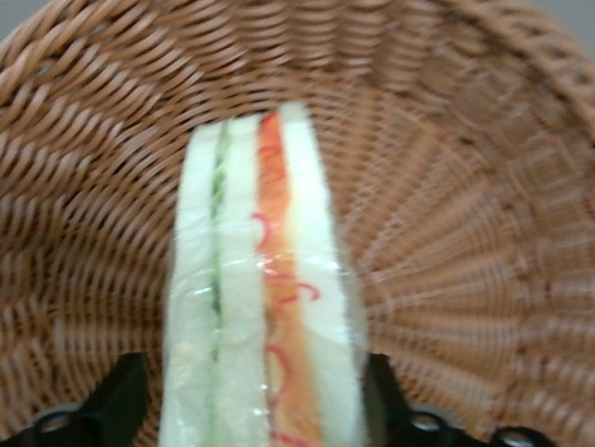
Q1. In terms of depth, which comes first from the camera: the surface at <255, 248> or the surface at <378, 146>?
A1. surface at <255, 248>

